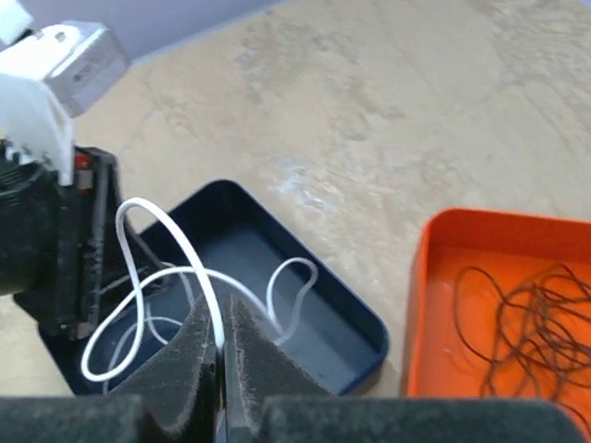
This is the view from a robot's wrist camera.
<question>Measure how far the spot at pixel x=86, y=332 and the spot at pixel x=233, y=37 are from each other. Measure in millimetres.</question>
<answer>The distance is about 407 millimetres.</answer>
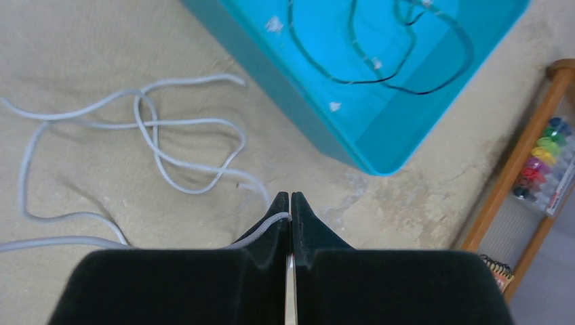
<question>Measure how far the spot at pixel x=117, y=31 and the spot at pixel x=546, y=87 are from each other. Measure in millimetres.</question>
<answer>The distance is about 442 millimetres.</answer>
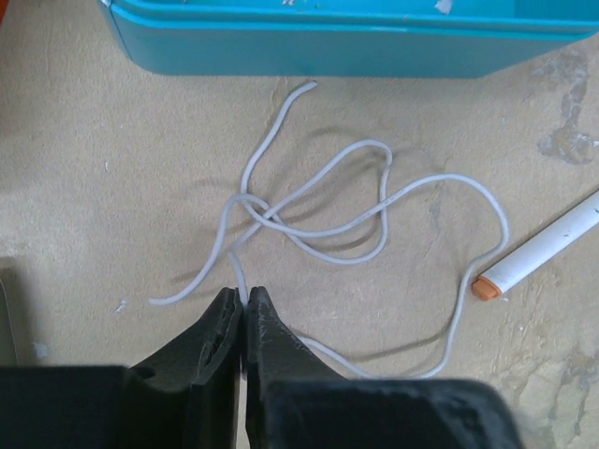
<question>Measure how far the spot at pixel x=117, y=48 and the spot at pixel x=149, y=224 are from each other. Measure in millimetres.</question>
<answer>The distance is about 72 millimetres.</answer>
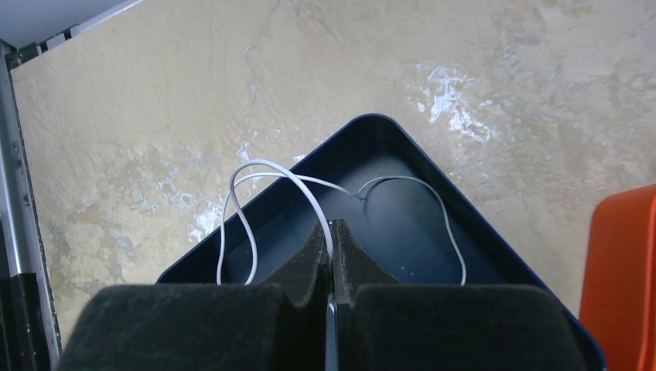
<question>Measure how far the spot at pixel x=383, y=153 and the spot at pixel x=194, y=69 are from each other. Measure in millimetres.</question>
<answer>The distance is about 185 millimetres.</answer>
